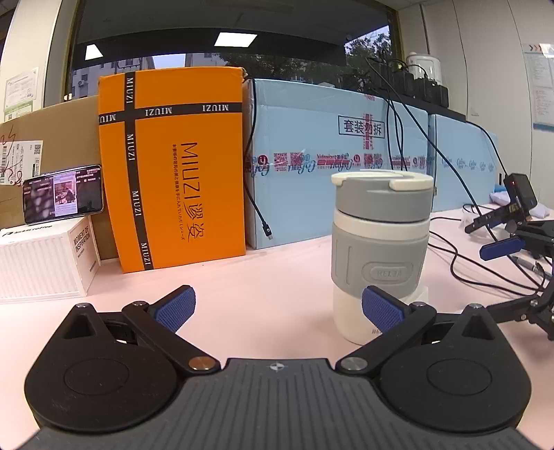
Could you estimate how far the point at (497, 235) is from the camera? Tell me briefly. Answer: Somewhere near 0.457 m.
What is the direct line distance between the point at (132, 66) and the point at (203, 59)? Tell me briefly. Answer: I'd say 1.033 m.
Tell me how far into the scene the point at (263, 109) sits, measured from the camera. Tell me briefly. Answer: Roughly 0.391 m.
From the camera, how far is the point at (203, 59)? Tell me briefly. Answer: About 3.022 m.
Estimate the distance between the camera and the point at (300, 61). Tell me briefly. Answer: Somewhere near 3.300 m.
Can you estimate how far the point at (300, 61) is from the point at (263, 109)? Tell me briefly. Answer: About 3.709 m.
